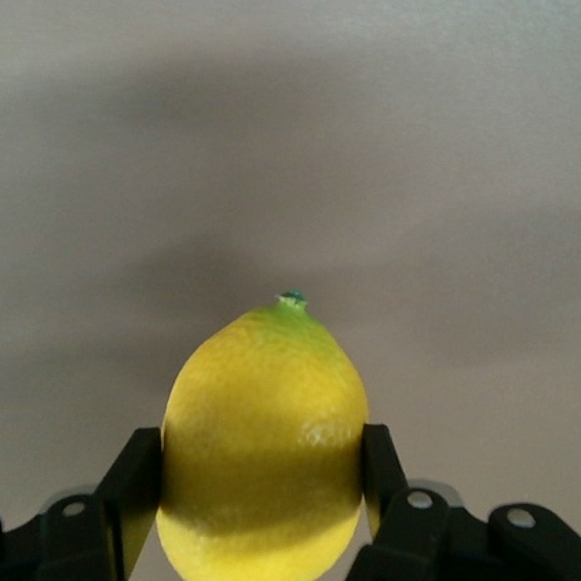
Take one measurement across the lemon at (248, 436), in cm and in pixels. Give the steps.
Actual size ≈ 5.3 cm
Edges: (162, 431), (360, 443)
Size in the image = √((360 - 162)² + (443 - 431)²) = 198 px
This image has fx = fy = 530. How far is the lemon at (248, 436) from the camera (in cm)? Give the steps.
Distance = focal length × actual size / size in the image = 530 × 5.3 / 198 = 14.2 cm
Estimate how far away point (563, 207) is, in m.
0.248
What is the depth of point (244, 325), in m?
0.152
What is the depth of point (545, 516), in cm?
10.5
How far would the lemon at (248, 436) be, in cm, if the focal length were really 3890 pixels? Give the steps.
Distance = focal length × actual size / size in the image = 3890 × 5.3 / 198 = 104.1 cm
